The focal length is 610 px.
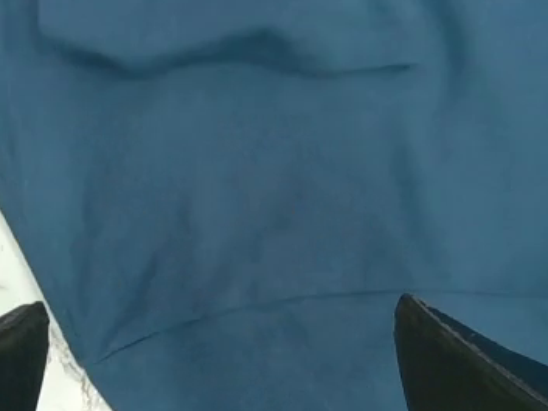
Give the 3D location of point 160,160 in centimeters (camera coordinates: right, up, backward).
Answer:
(-5.1, 2.0, -27.1)

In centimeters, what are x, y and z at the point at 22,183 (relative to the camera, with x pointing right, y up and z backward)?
(-11.2, 1.0, -26.4)

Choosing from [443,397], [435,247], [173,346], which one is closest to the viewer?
[443,397]

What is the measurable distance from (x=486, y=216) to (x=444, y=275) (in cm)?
3.3

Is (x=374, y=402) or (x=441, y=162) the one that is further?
(x=441, y=162)

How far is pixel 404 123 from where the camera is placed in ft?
0.931

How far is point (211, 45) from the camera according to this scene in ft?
0.892

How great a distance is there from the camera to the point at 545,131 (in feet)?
0.953

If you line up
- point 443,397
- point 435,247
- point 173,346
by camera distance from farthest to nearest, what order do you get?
point 435,247 > point 173,346 > point 443,397

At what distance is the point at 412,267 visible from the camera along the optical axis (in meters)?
0.273

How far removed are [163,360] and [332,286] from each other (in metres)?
0.080

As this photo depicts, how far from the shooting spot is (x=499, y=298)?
0.895ft

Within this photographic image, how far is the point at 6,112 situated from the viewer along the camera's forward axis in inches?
10.58

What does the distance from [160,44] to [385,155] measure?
11.1 cm

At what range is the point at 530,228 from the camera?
280 millimetres

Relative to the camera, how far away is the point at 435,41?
293 mm

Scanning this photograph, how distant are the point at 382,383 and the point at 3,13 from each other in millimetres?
240

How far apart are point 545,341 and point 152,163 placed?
0.189 meters

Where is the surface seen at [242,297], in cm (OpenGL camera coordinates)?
(-1.4, -4.0, -26.2)

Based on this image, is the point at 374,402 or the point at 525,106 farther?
the point at 525,106

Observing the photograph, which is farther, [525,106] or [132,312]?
[525,106]

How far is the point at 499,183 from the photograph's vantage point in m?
0.283

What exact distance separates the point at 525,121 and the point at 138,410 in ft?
0.709
